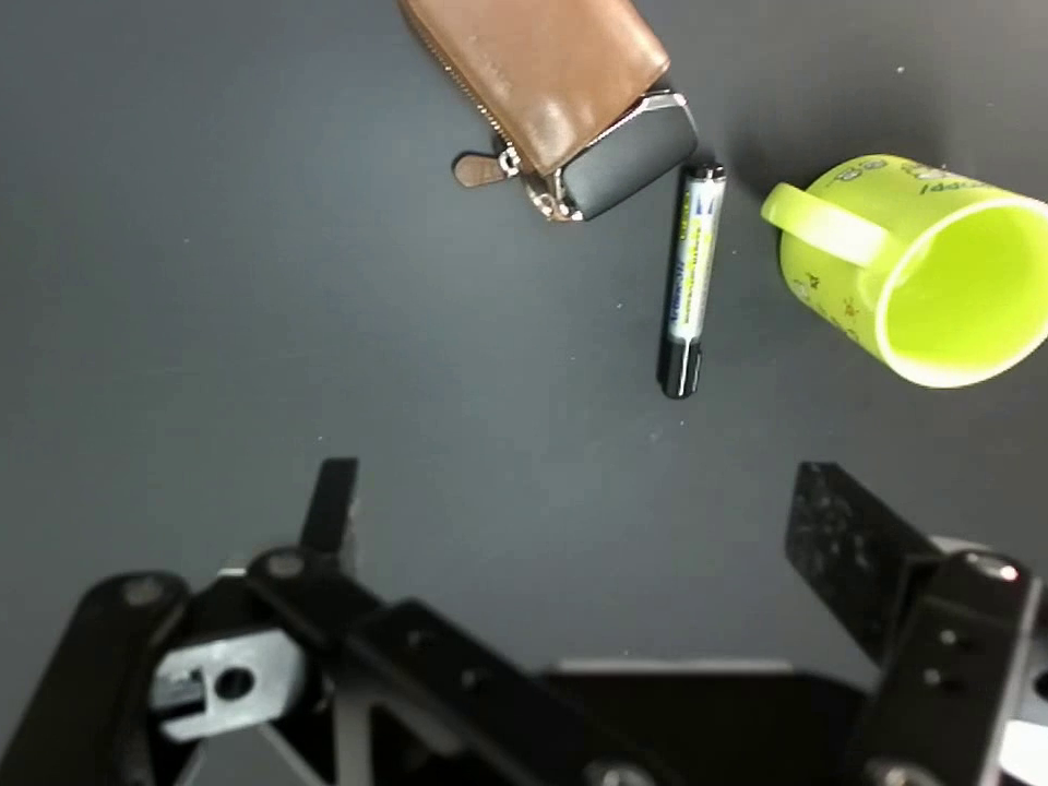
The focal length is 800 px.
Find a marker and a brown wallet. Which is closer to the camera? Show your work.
Marker: pixel (705, 178), depth: about 39.0 cm
Brown wallet: pixel (555, 63), depth: about 35.2 cm
Comparison: 35.2 < 39.0
Answer: brown wallet
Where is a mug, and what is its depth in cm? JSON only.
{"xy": [943, 296], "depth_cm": 39.3}
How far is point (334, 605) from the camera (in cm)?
10.5
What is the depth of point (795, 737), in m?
0.09
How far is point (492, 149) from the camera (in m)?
0.39
